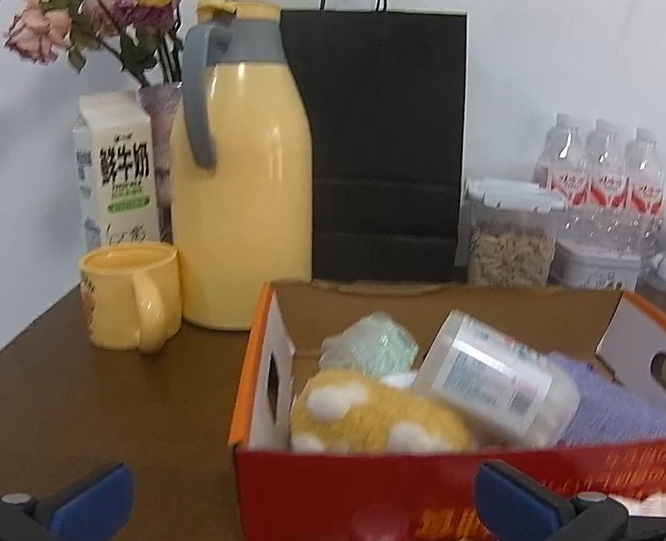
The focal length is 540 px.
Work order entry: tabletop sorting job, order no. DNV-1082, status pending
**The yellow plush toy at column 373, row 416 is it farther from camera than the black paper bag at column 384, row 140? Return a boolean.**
False

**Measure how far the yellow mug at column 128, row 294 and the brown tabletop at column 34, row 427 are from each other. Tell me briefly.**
Around 5.7 in, point to point.

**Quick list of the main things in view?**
Mug, jug, milk carton, flowers, black bag, bottles, open box with items

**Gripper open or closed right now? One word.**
Open

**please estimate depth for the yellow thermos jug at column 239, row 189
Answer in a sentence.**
It's 18.4 in away.

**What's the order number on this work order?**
The order number is DNV-1082.

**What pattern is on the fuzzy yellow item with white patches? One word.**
Spots

